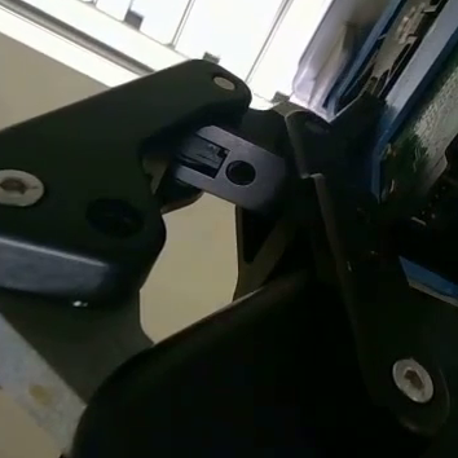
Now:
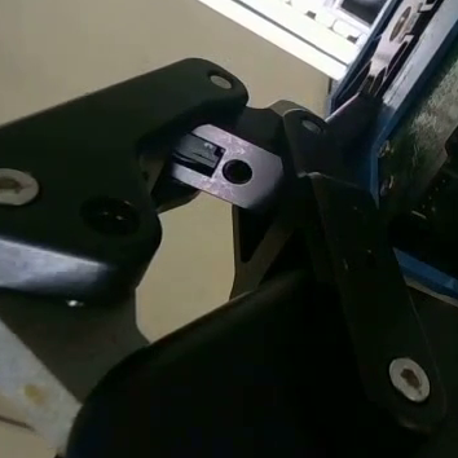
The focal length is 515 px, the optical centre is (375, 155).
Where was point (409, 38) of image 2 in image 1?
moved
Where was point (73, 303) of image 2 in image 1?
on the gripper
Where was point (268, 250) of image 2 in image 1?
on the gripper
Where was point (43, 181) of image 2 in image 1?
on the gripper
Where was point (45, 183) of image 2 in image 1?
on the gripper
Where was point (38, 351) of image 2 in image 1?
on the gripper
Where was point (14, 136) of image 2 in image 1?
on the gripper
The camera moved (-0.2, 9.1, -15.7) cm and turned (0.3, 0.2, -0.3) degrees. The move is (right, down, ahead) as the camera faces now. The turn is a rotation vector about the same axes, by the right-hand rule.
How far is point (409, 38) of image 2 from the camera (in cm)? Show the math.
Same point in image 1: it moved, so can't triangulate
Estimated depth ≈ 15.5 cm
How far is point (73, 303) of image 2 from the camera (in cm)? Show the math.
Same point in image 1: it moves with the camera, so can't triangulate
Estimated depth ≈ 6.4 cm
